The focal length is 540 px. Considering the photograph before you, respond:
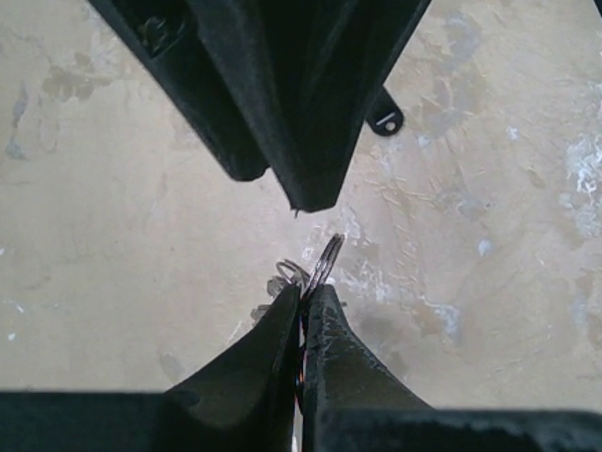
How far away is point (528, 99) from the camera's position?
1.019 feet

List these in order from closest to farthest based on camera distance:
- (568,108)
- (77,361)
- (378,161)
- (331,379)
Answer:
(331,379) < (568,108) < (378,161) < (77,361)

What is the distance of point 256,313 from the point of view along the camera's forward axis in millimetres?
354

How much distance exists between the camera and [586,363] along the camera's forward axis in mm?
276

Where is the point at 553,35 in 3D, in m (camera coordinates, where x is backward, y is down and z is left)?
(-0.311, -0.116, -0.153)

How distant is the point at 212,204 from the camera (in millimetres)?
384

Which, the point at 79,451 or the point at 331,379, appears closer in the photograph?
the point at 79,451

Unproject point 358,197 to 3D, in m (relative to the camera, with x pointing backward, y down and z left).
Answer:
(-0.342, -0.018, -0.037)

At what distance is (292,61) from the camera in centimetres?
10.7

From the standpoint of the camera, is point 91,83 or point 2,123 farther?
point 2,123

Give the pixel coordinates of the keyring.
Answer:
[325, 254]

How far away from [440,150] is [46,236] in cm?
31.5

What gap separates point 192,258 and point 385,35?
286 millimetres

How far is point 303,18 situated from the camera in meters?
0.10

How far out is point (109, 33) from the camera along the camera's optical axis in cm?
45.4

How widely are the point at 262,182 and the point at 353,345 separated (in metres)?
0.28

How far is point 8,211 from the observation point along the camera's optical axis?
1.514 ft

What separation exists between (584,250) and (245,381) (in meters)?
0.26
